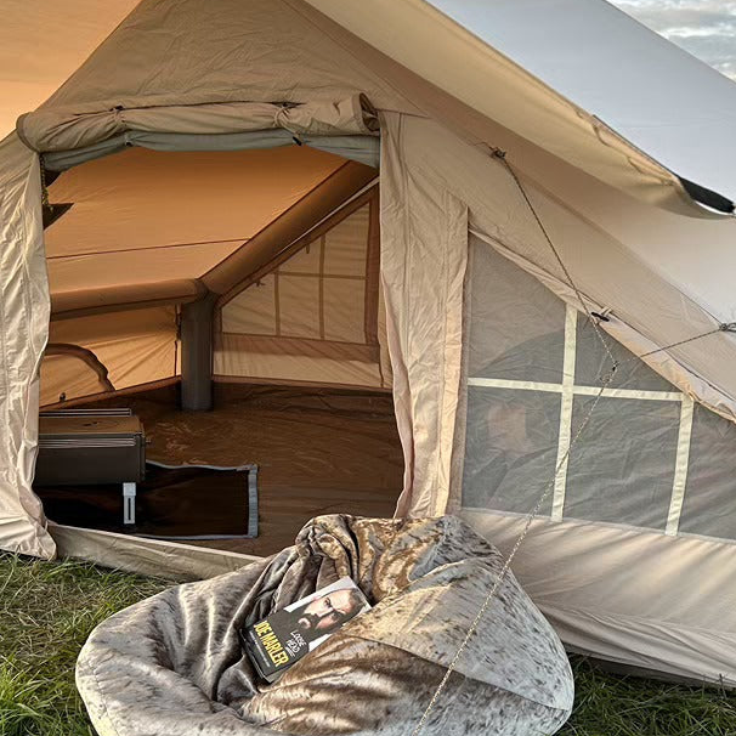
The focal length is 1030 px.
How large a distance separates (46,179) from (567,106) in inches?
72.0

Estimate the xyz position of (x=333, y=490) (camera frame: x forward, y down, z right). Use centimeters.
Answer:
(417, 49, -14)

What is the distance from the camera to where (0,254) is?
10.7ft

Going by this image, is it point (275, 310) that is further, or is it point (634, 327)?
point (275, 310)

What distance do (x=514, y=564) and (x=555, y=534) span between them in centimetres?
14

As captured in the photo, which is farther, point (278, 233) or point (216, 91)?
point (278, 233)

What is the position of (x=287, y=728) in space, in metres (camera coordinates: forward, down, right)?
(2.07, 0.73, -0.16)

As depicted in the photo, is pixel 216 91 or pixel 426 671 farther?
pixel 216 91

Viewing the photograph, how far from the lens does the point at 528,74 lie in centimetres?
220

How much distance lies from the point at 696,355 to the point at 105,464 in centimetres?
219

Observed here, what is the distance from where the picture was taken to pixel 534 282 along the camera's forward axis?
110 inches

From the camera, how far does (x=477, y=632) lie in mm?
2238

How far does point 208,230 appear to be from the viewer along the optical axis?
5.42m

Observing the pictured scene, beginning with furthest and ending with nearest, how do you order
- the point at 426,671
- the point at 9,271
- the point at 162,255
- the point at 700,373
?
the point at 162,255
the point at 9,271
the point at 700,373
the point at 426,671

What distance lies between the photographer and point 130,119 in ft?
10.1

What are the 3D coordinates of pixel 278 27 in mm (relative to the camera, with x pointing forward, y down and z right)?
(3035, -997, -262)

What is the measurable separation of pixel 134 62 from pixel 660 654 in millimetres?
2288

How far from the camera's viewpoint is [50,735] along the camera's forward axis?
7.78ft

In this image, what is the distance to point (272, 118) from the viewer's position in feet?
9.73

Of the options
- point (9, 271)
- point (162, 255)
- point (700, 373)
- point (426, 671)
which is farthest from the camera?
point (162, 255)

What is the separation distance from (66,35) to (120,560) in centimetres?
186

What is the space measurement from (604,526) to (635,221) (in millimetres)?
834

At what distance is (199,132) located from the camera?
10.1 feet
